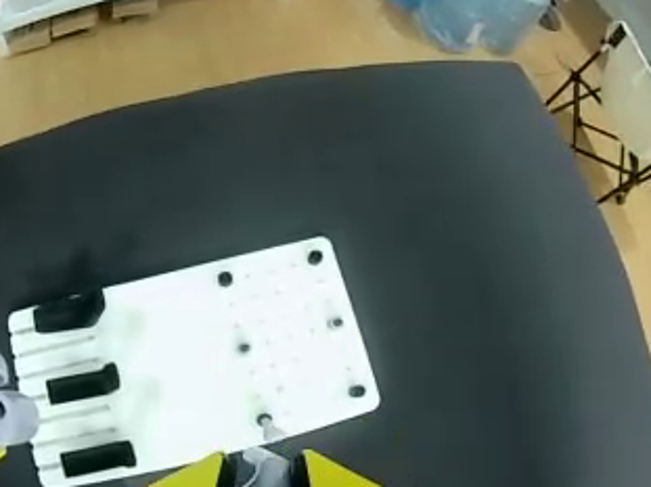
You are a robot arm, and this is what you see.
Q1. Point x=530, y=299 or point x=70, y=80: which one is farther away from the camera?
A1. Point x=70, y=80.

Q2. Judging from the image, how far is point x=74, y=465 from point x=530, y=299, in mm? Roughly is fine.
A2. 456 mm or so.

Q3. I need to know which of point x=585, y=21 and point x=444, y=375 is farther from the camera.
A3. The more distant is point x=585, y=21.

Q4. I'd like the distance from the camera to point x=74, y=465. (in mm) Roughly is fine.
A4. 262 mm.

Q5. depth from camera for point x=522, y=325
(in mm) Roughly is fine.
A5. It's 422 mm away.

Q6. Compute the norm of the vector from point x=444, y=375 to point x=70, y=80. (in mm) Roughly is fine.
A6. Roughly 1484 mm.

